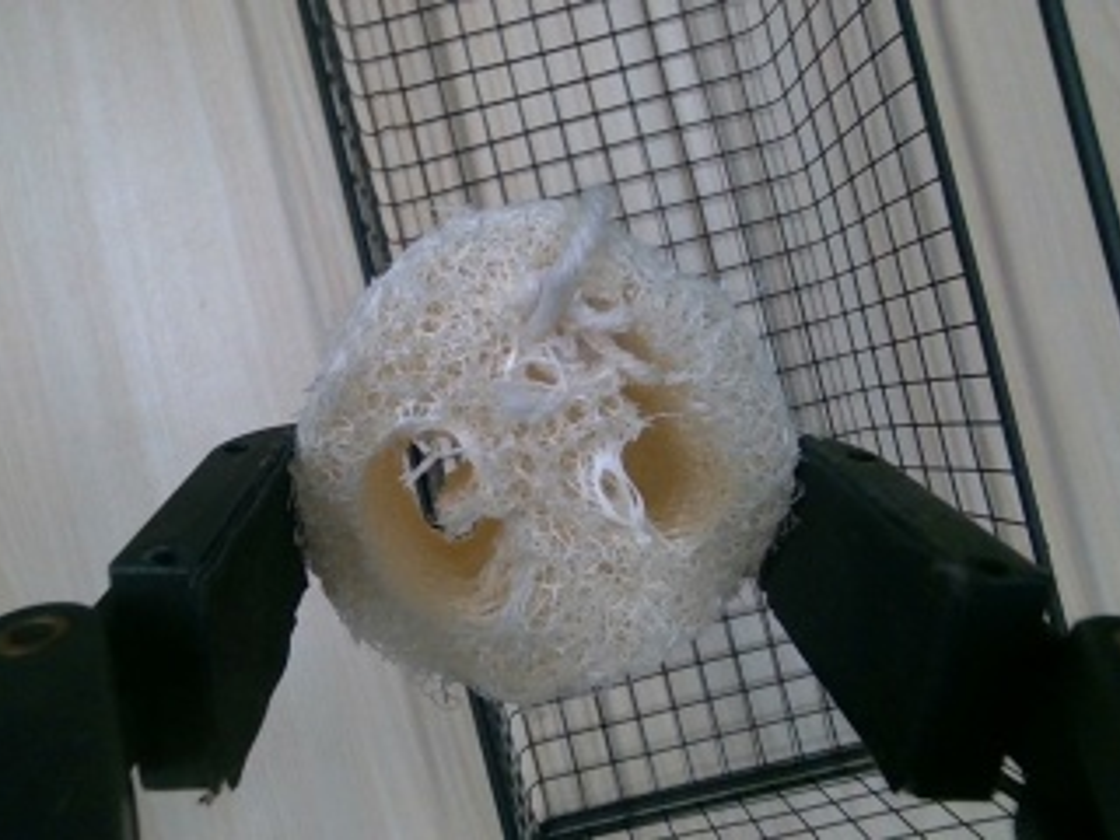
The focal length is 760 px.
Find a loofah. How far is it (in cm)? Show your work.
Pixel: (540, 467)
Endpoints: (383, 653), (682, 278)
Apparent span = √((682 - 383)² + (653 - 278)²) = 480 px
True span ≈ 5.0 cm
Distance from the camera = focal length × true span / apparent span = 760 × 5.0 / 480 = 7.9 cm
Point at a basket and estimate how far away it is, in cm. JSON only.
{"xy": [743, 110], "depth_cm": 26.4}
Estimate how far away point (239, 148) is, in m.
0.272
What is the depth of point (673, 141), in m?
0.266
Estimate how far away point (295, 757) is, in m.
0.270
